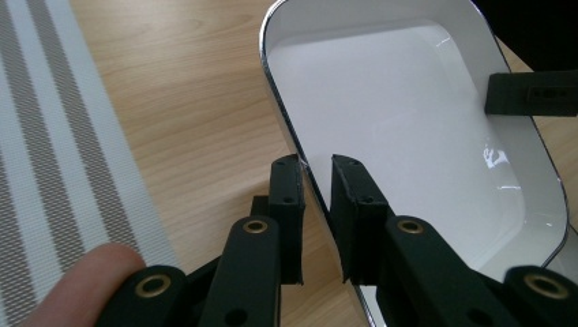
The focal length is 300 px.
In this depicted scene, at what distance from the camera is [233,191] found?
0.189 m

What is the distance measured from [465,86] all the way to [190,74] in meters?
0.194

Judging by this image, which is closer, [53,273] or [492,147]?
[53,273]

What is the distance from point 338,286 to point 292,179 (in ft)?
0.380

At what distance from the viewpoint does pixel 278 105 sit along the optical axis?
0.109 meters

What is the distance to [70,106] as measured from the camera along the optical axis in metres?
0.186

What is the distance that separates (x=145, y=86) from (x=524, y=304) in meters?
0.227

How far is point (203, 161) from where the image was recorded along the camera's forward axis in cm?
19.3

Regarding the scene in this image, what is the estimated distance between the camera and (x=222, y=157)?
19.9 cm

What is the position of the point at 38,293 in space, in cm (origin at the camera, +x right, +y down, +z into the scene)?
(-11.7, 6.1, 13.7)

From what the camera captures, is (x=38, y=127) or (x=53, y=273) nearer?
(x=53, y=273)

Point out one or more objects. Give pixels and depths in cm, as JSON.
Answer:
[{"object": "tray", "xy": [408, 116], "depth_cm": 17.0}]

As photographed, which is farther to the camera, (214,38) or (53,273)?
(214,38)

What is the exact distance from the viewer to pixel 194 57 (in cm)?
23.4

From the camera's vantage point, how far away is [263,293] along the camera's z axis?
0.052m

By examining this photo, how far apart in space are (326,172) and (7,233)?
0.159 m

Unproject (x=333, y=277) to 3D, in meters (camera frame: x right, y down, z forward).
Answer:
(0.027, 0.069, 0.178)

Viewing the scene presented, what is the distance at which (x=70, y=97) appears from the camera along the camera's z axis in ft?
0.619
